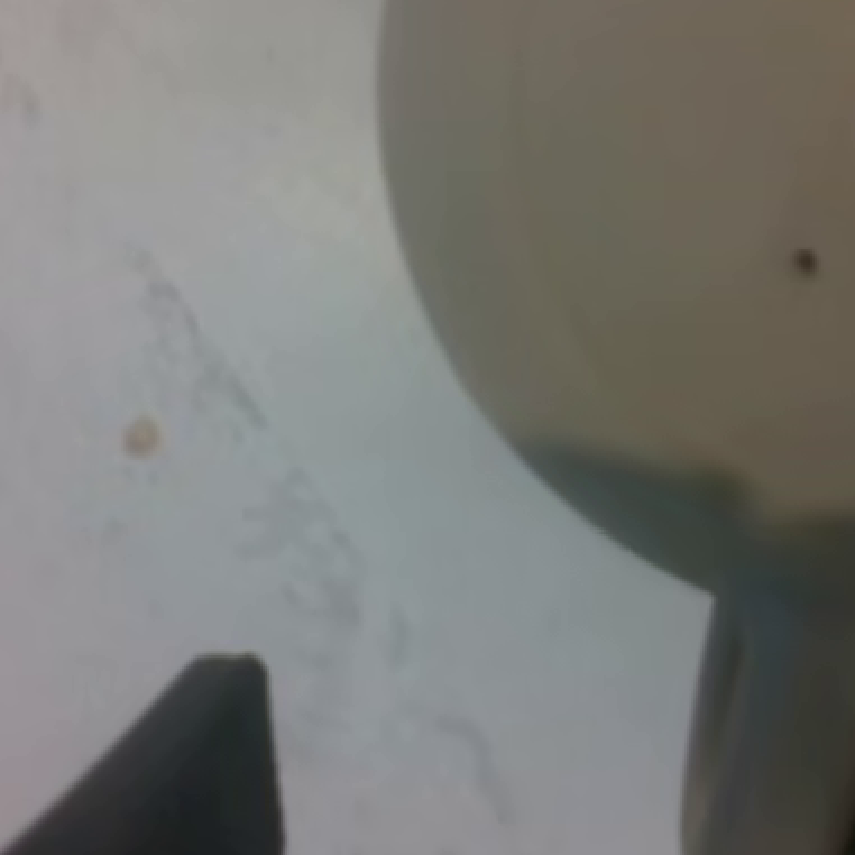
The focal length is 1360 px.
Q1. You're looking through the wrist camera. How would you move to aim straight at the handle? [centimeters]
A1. I'd say 2.2 cm right and 0.8 cm up.

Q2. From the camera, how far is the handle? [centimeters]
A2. The camera is 10.9 cm from the handle.

